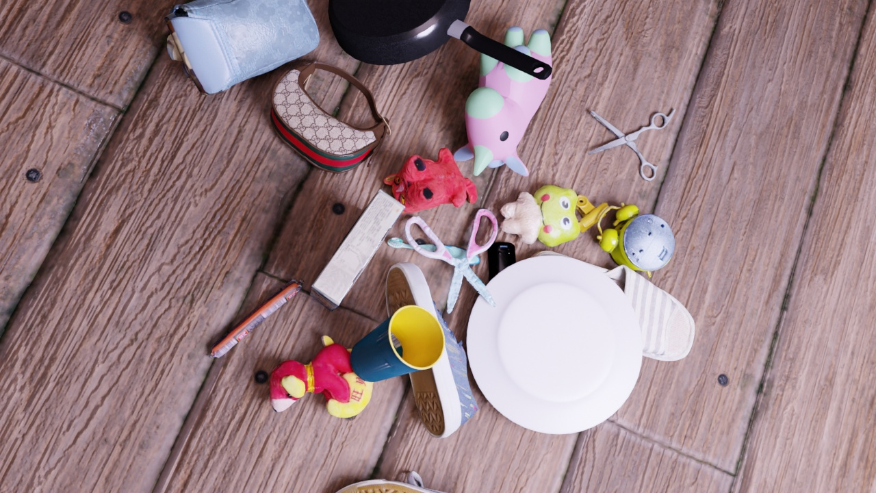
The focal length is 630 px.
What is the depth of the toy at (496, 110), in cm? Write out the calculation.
Edge pixels: (515, 26), (479, 174)
True span across the view ≈ 21.8 cm
Span in the image = √((515 − 479)² + (174 − 26)²) = 152 px
Distance from the camera = focal length × true span / span in the image = 630 × 21.8 / 152 = 90.4 cm
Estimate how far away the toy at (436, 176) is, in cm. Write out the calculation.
Edge pixels: (395, 199), (471, 180)
True span across the view ≈ 11.1 cm
Span in the image = √((471 − 395)² + (199 − 180)²) = 78 px
Distance from the camera = focal length × true span / span in the image = 630 × 11.1 / 78 = 89.7 cm
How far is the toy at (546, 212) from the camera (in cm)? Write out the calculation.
Edge pixels: (500, 227), (581, 227)
True span across the view ≈ 11.7 cm
Span in the image = 581 − 500 = 81 px
Distance from the camera = focal length × true span / span in the image = 630 × 11.7 / 81 = 91.0 cm
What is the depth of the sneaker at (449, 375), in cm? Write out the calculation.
Edge pixels: (404, 262), (456, 431)
True span across the view ≈ 23.6 cm
Span in the image = √((456 − 404)² + (431 − 262)²) = 177 px
Distance from the camera = focal length × true span / span in the image = 630 × 23.6 / 177 = 84.0 cm
